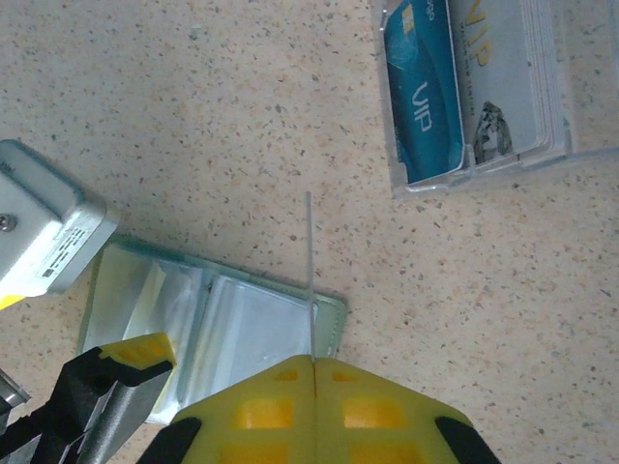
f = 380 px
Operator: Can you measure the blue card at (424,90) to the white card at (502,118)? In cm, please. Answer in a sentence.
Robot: The blue card at (424,90) and the white card at (502,118) are 4.5 cm apart.
